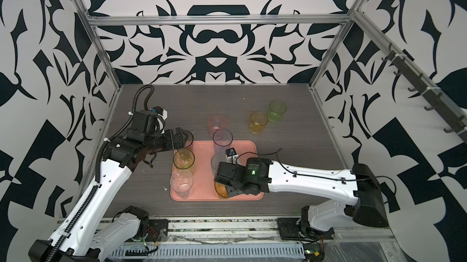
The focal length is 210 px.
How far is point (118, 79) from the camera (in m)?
1.25
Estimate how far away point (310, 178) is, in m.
0.46
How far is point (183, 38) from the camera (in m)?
1.05
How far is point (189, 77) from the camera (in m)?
1.25
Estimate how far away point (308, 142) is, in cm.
102.6
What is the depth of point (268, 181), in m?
0.49
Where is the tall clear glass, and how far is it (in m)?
(182, 184), 0.848 m
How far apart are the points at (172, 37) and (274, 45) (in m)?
0.54
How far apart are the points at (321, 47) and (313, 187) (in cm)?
89.5
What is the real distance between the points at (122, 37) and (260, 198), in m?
0.97
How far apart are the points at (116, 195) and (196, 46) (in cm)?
82.3
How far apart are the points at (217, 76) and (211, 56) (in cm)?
14.6
